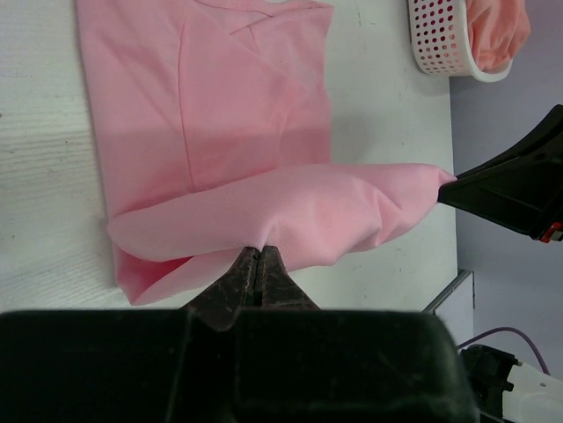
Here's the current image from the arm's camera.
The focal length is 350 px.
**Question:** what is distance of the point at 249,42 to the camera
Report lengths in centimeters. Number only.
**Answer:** 31.8

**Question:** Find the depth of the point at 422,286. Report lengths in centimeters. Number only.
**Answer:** 60.7

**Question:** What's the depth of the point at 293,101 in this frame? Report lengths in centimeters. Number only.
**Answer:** 36.1

